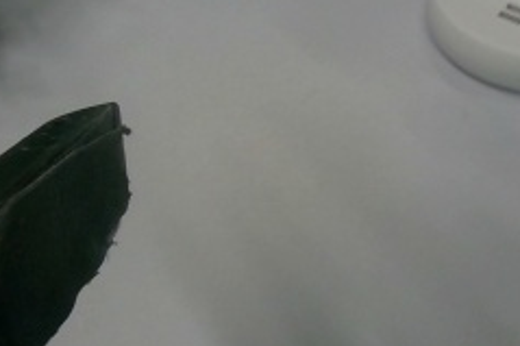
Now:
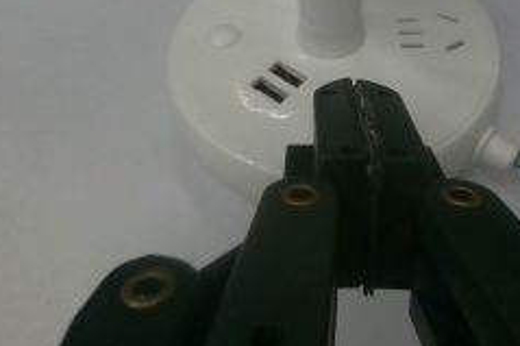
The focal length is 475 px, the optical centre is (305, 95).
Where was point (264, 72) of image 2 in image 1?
[502, 9]
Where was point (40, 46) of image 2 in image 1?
[313, 7]
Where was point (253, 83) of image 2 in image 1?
[498, 14]
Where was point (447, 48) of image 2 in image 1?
out of view
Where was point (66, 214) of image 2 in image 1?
[376, 95]
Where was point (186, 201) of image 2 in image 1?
[451, 88]
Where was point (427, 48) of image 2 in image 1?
out of view
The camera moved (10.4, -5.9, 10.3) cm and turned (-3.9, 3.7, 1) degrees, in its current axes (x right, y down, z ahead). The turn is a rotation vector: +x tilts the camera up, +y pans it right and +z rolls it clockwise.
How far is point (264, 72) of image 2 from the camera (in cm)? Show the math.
In image 1: (502, 9)
Lens distortion: small
Corrected for the turn = (502, 9) rotated by (3.9, -3.7, -1) degrees = (468, -26)
Parallax in x = 468 - 264 = 204 px
Pixels from centre = 468 - 305 = 163 px
Depth = (focal length × move right - pixels from centre × move ahead) / parallax = (475 × 10.4 - 163 × 10.3) / 204 = (4940 - 1678.9) / 204 = 3261.1 / 204 = 16.0 cm
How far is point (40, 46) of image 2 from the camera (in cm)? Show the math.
In image 1: (313, 7)
Lens distortion: small
Corrected for the turn = (313, 7) rotated by (3.9, -3.7, -1) degrees = (280, -27)
Parallax in x = 280 - 40 = 240 px
Pixels from centre = 280 - 305 = -25 px
Depth = (focal length × move right - pixels from centre × move ahead) / parallax = (475 × 10.4 - (-25) × 10.3) / 240 = (4940 - (-257.5)) / 240 = 5197.5 / 240 = 21.7 cm
